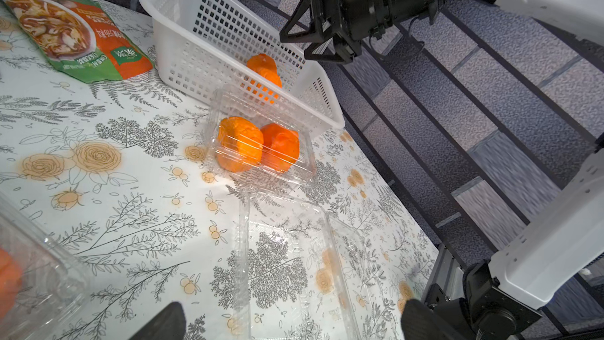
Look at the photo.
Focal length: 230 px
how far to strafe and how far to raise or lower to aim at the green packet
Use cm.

27.1 cm left, then 10.5 cm up.

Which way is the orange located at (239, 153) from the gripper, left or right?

Left.

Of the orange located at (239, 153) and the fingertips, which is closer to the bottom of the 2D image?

The fingertips.

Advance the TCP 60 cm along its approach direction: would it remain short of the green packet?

Nope.

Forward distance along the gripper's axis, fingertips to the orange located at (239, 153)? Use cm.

21.9 cm.

